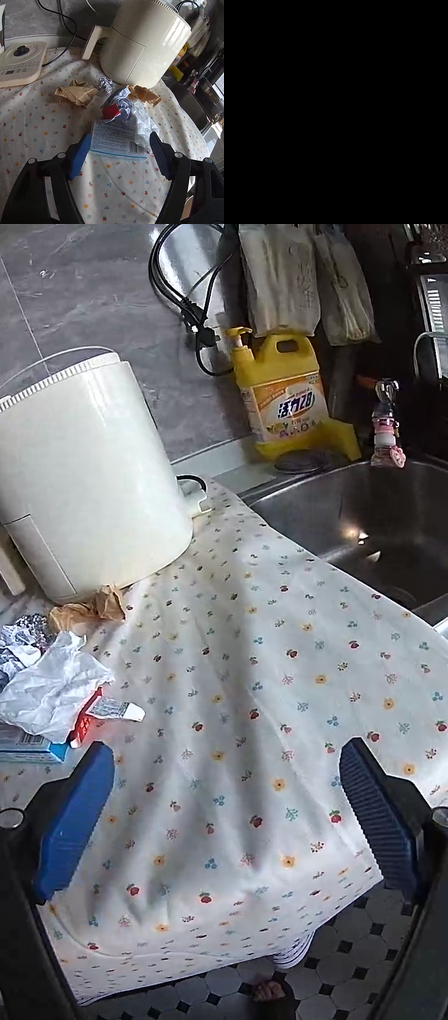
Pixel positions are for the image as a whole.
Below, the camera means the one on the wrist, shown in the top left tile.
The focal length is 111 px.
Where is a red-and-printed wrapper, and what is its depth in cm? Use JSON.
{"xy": [114, 109], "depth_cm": 16.5}
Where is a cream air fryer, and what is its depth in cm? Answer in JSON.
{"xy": [144, 44], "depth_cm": 22.0}
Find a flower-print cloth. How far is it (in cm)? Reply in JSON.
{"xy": [29, 127], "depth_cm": 14.3}
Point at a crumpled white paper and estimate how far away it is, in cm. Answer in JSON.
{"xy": [142, 123], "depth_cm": 18.7}
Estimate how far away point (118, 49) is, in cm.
24.6
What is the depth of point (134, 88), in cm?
29.8
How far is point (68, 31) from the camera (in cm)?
30.2
